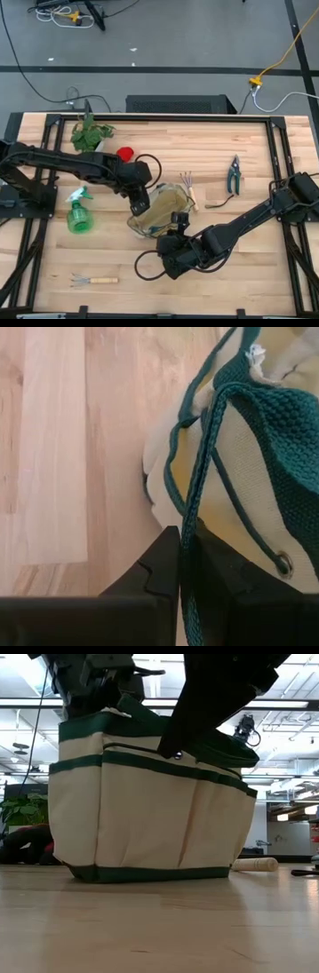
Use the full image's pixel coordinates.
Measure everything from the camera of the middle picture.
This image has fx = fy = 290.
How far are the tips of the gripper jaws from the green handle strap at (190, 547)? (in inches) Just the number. 0.6
